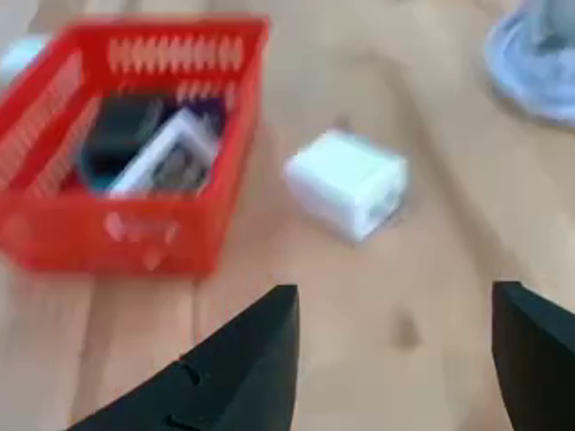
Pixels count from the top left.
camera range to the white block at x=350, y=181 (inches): 10
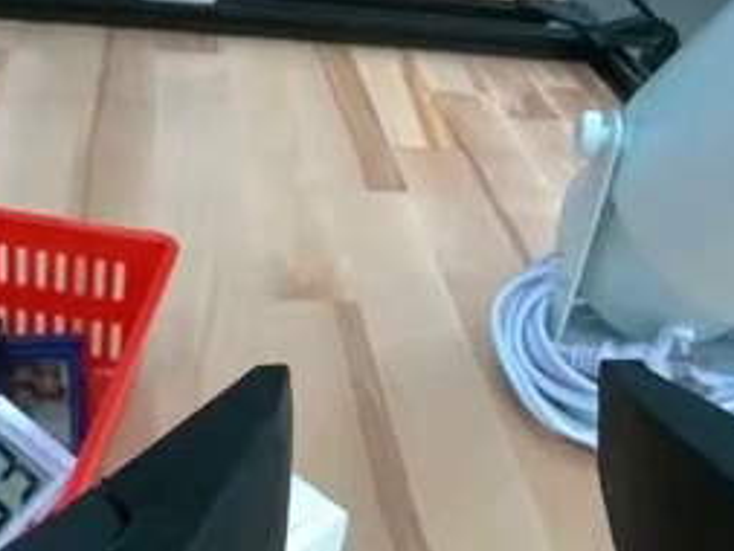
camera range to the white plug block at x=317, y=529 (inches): 11
